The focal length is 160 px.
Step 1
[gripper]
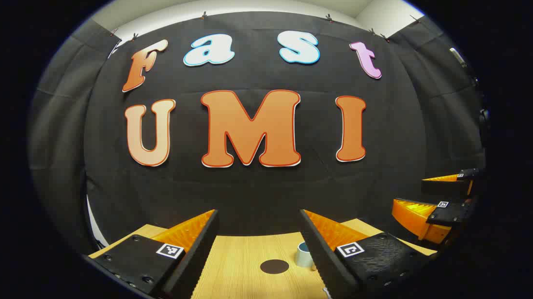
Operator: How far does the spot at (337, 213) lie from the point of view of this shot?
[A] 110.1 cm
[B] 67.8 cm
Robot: B
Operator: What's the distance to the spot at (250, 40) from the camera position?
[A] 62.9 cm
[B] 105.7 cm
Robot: A
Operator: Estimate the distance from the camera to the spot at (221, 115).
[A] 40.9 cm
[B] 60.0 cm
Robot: B
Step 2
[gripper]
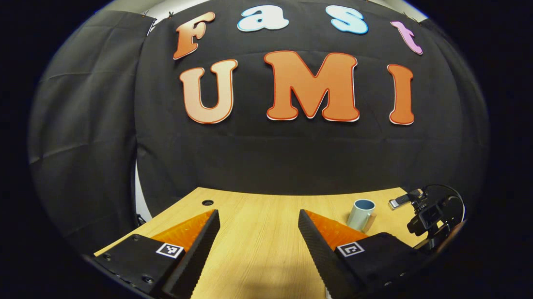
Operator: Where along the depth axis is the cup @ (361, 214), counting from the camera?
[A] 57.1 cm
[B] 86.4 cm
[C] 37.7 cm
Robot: C
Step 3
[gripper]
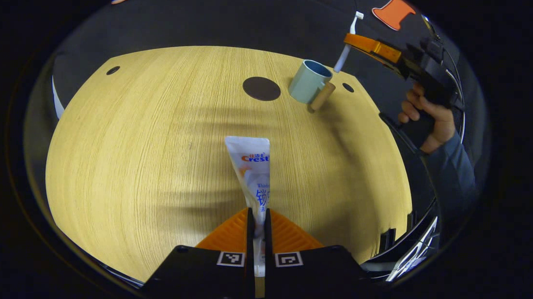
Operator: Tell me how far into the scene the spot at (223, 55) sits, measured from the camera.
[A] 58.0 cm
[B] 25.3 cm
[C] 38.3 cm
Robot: C
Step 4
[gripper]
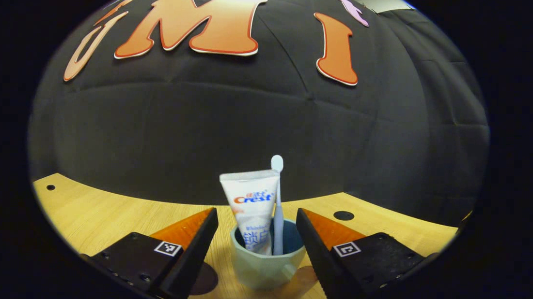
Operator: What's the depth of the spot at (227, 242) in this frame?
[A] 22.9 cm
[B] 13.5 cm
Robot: A
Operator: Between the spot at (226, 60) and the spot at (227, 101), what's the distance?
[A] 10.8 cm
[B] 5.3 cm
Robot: A
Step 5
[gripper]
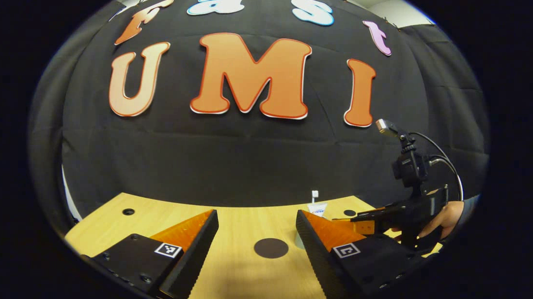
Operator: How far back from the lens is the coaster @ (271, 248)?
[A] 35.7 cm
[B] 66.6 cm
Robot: A
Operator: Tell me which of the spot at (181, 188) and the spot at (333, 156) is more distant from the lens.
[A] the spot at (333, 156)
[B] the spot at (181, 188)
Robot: A
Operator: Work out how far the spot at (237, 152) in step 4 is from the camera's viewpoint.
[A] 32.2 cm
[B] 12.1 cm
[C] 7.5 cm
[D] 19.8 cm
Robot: A
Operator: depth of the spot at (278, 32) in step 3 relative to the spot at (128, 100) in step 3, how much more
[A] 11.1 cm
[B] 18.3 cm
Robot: A
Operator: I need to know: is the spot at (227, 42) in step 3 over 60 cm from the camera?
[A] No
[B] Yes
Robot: A
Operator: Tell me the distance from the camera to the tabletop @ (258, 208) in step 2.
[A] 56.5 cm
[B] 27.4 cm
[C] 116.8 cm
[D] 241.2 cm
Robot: A
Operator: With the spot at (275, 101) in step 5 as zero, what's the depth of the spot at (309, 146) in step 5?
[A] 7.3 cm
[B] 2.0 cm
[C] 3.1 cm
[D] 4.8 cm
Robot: A
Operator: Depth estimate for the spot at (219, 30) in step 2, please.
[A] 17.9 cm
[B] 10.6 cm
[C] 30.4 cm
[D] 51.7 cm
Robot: D
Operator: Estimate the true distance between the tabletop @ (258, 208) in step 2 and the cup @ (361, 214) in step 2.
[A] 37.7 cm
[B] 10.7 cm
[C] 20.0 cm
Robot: A
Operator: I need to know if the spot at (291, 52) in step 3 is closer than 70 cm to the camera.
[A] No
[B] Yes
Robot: B
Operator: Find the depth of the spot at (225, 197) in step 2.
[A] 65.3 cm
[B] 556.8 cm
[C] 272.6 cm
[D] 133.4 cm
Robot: A
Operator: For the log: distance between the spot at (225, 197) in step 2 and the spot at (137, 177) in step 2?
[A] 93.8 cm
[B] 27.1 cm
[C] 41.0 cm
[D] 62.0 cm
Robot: D
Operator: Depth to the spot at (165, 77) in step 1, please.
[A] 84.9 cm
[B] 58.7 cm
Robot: B
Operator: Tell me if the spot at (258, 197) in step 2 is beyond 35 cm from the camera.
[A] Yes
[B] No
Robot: A
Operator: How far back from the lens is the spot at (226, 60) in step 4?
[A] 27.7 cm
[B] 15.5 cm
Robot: A
